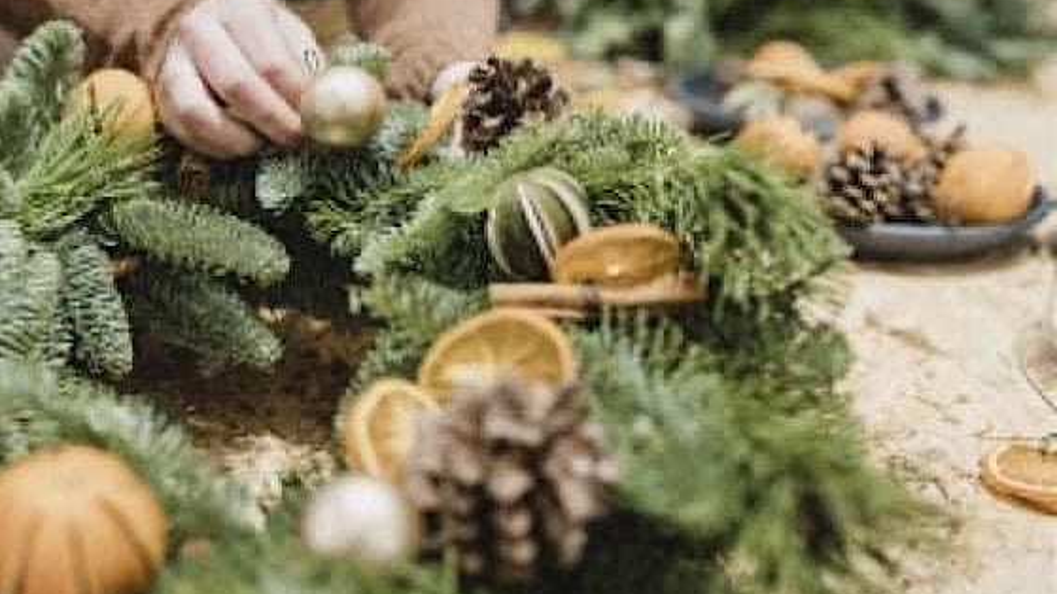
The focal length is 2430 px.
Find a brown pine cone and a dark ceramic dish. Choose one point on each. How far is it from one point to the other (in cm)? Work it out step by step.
Brown pine cone: pixel (511, 479), depth ≈ 86.8 cm
Dark ceramic dish: pixel (942, 237), depth ≈ 143.5 cm
Offset in the image plane ≈ 30.4 cm
Depth offset = 143.5 - 86.8 = 56.7 cm
Total distance = √(offset in the image plane² + depth offset²) = √(30.4² + 56.7²) = 64.3 cm
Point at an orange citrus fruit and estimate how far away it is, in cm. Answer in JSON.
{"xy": [498, 352], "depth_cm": 98.0}
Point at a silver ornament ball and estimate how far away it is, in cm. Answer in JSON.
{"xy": [362, 523], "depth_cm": 87.3}
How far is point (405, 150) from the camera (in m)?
1.18
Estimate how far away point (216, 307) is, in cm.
117.0
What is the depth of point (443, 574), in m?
0.88
